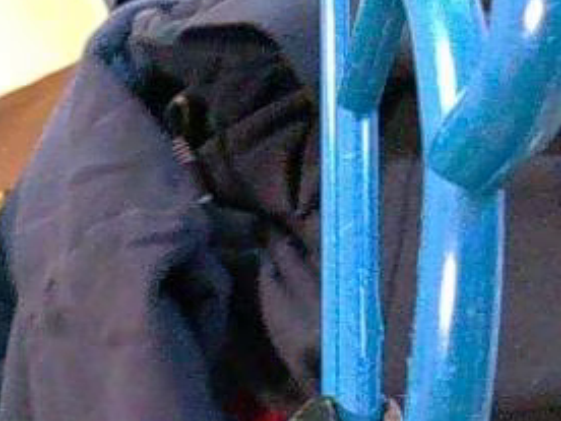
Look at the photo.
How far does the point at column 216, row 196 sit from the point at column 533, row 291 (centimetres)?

11.1

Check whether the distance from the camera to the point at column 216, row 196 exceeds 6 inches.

Yes

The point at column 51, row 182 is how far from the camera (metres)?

0.278

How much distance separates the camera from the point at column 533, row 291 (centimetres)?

21.2

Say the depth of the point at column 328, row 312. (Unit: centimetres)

10.6

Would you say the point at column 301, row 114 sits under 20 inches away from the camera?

Yes

